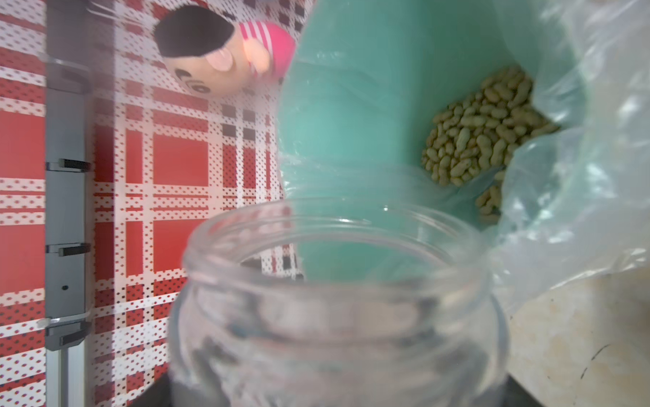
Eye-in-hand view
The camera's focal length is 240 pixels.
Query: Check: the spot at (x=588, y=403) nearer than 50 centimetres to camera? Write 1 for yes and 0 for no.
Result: 1
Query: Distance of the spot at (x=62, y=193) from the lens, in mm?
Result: 270 millimetres
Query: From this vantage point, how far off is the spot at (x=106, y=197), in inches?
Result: 12.7 inches
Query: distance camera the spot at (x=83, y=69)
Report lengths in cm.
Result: 28.2 centimetres
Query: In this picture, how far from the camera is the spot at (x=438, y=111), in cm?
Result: 34.4 centimetres
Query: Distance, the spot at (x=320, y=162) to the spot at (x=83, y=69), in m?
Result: 0.283 metres
